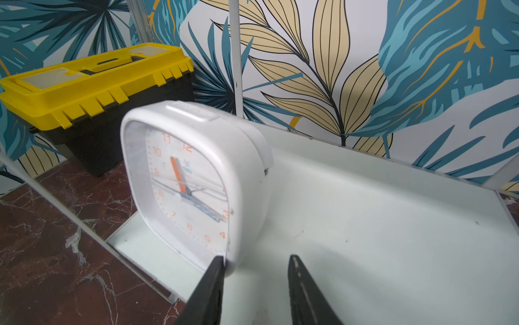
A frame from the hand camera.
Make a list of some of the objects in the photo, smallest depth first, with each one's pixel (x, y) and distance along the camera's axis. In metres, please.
white alarm clock: [198, 174], 0.102 m
yellow black toolbox: [80, 106], 0.330 m

